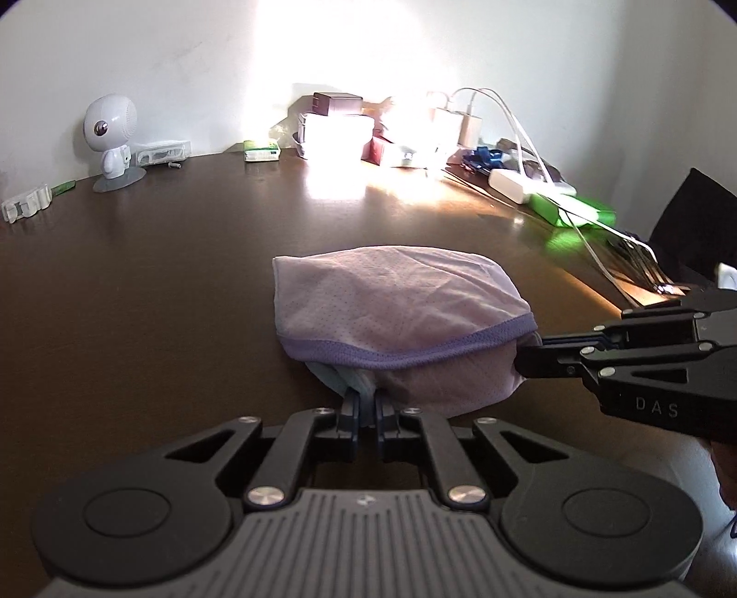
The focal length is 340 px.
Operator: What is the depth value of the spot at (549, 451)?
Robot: Maybe 7.6 centimetres.
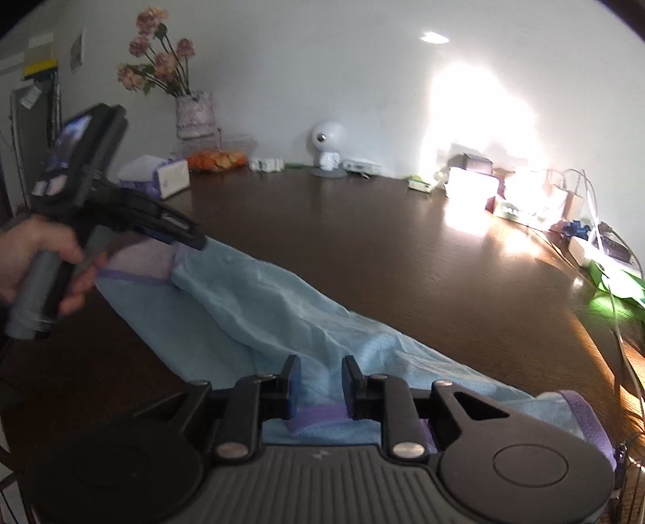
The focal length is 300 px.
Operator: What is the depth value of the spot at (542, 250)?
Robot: Maybe 38.0 centimetres.
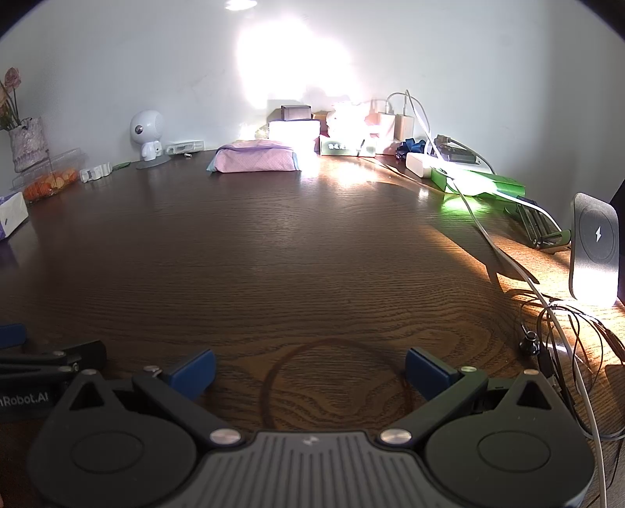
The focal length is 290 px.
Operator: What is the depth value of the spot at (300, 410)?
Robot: Maybe 13.6 centimetres.
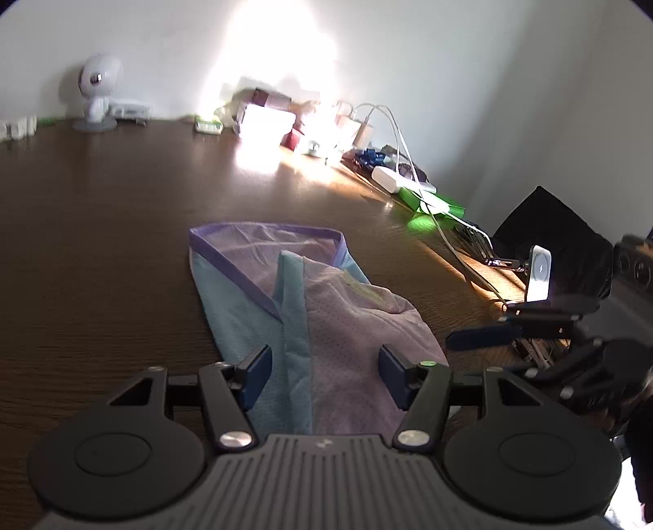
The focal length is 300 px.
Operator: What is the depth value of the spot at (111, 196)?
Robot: Maybe 25.5 centimetres.
